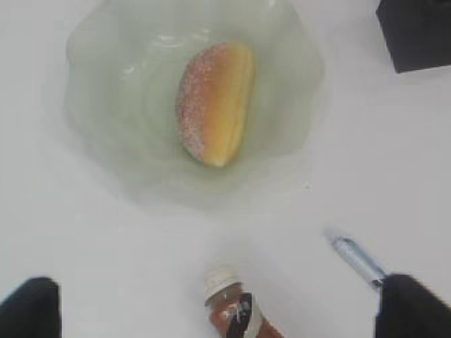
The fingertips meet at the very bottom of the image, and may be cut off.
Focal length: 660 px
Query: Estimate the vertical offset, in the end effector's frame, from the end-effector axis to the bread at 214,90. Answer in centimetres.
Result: down by 7.7
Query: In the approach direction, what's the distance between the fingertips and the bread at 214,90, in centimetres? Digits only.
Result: 42.1
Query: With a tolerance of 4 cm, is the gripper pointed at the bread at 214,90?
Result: No
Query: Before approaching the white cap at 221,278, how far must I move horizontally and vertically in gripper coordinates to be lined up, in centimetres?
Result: right by 0.7, down by 19.9
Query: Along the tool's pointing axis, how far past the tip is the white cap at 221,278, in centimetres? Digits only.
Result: 33.3
